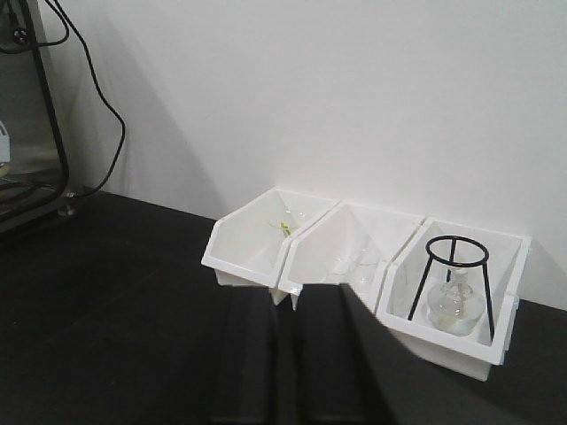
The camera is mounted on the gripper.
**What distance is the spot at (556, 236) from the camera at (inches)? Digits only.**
25.5

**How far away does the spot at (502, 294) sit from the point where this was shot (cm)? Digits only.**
59.0

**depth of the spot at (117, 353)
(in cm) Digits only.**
63.9

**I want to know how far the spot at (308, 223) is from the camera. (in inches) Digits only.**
29.3

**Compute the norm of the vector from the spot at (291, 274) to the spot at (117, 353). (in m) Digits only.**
0.278

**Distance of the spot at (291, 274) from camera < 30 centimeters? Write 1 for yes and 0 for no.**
0

